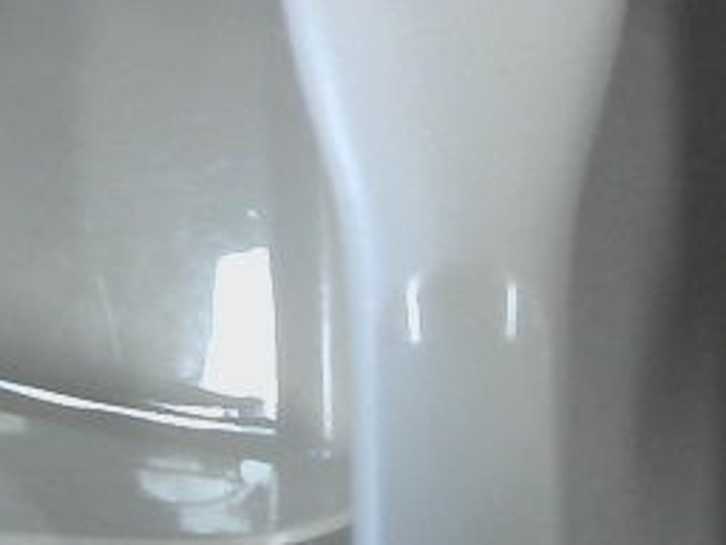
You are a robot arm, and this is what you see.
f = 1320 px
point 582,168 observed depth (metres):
0.143
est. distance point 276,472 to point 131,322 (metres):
0.037
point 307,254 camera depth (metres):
0.228
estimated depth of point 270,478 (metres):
0.236
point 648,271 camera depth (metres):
0.218
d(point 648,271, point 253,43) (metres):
0.075
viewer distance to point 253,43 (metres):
0.222
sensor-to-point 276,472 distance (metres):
0.235
